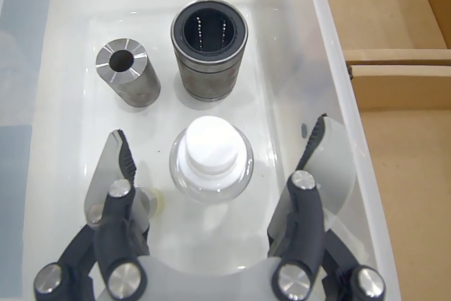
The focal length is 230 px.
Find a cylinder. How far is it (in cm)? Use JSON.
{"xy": [123, 64], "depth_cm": 17.4}
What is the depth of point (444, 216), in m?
0.19
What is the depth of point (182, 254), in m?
0.18
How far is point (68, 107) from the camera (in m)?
0.20
